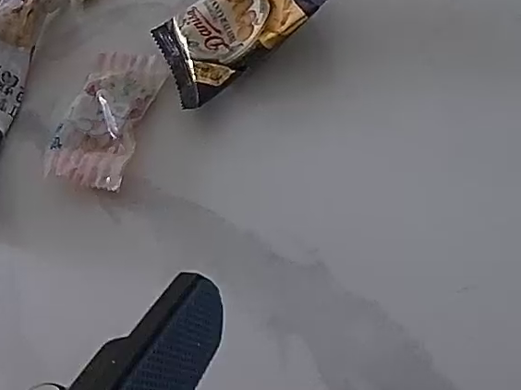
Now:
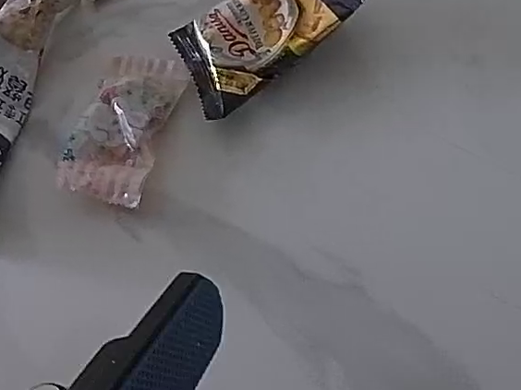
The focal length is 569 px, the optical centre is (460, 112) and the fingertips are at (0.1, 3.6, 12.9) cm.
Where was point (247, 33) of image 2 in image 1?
[221, 29]
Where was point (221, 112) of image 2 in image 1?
[196, 102]
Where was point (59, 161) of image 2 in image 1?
[47, 149]
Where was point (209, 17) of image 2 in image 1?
[187, 14]
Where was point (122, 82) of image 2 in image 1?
[106, 76]
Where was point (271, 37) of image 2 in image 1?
[243, 32]
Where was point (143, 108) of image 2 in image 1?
[125, 99]
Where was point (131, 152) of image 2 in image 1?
[114, 140]
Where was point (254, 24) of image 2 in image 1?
[228, 20]
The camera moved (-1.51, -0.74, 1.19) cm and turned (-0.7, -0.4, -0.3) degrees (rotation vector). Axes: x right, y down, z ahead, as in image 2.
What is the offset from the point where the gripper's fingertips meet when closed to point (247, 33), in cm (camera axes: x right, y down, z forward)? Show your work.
Same point in image 1: (221, 29)
Lens distortion: too large to triangulate
Depth ≈ 23.2 cm
Right of the camera ≈ -9.2 cm
Down from the camera ≈ -3.4 cm
Offset = (right, down, depth) − fingertips = (-9.2, -3.4, 23.2) − (0.1, 3.6, 12.9) = (-9.3, -7.0, 10.3) cm
Between the fingers? no
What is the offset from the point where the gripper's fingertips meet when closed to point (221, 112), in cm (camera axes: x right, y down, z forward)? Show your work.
Same point in image 1: (196, 102)
Lens distortion: too large to triangulate
Depth ≈ 21.9 cm
Right of the camera ≈ -9.8 cm
Down from the camera ≈ 0.0 cm
Offset = (right, down, depth) − fingertips = (-9.8, 0.0, 21.9) − (0.1, 3.6, 12.9) = (-9.9, -3.6, 9.0) cm
Between the fingers? no
